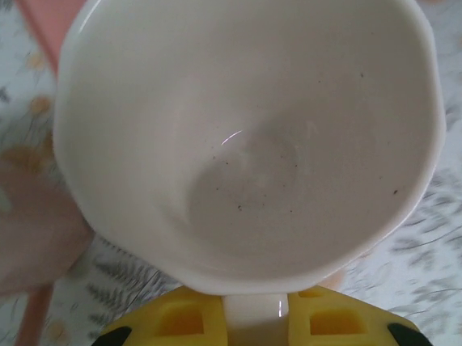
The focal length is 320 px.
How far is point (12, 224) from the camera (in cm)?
14.3
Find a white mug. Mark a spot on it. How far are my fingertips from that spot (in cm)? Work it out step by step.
Where the fingertips would meet: at (260, 290), depth ≈ 9.4 cm
White mug: at (248, 126), depth ≈ 13.6 cm
Ahead = object depth - fingertip depth = 13.6 - 9.4 = 4.2 cm
Right of the fingertips ≈ -0.4 cm
Down from the fingertips ≈ -5.5 cm
Straight-line distance = √(ahead² + right² + down²) = √(4.2² + (-0.4)² + (-5.5)²) = 6.9 cm
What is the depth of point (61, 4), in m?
0.286
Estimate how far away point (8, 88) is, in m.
0.268
